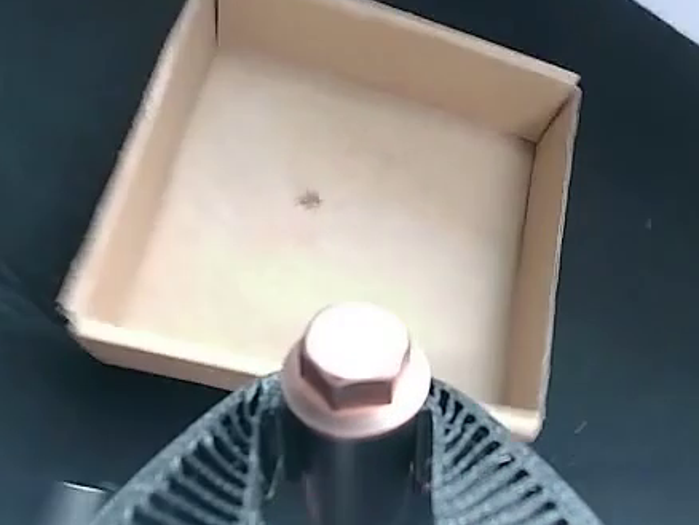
**Question:** Less than 20 cm between the lens and the copper bolt @ <356, 351>? Answer yes or no.
**Answer:** yes

**Question:** am i right that the box @ <335, 213> is further from camera than the black cylindrical sleeve @ <347, 471>
Answer yes or no.
**Answer:** yes

**Question:** Compare the depth of the point at <147, 511> and the point at <612, 251>; which is closer to the camera?
**Answer:** the point at <147, 511>

